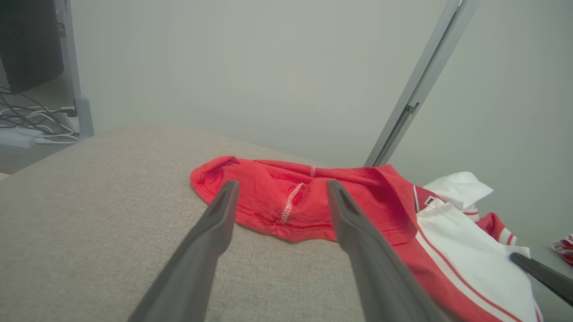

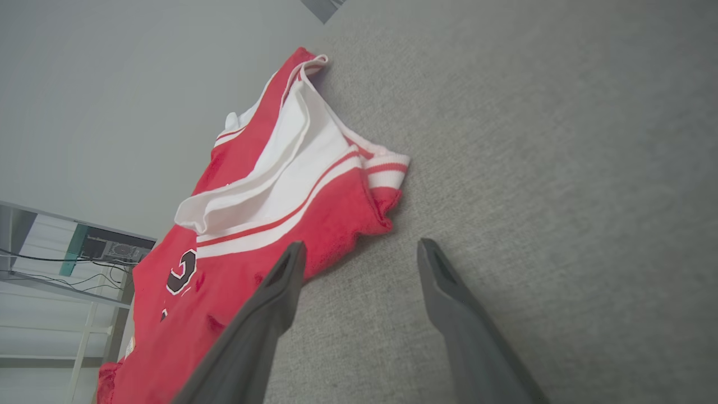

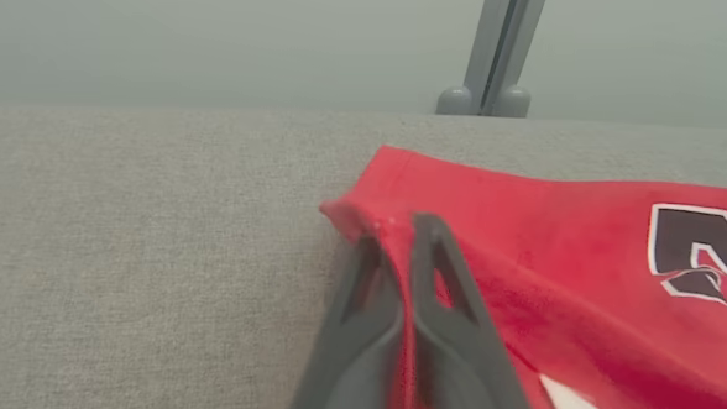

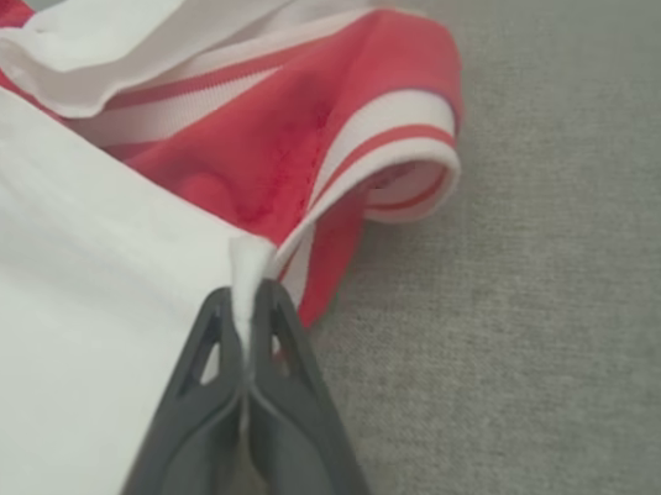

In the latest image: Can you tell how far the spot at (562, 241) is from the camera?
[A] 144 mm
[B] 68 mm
A
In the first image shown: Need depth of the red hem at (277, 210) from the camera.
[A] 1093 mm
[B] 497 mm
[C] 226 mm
C
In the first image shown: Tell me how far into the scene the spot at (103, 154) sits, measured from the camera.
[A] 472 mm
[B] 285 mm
B
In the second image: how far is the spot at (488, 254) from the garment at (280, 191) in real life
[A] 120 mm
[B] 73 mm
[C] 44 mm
A
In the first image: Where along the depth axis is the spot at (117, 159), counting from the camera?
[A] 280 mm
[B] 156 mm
A
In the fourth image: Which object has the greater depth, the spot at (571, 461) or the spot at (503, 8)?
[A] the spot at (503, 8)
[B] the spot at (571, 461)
A
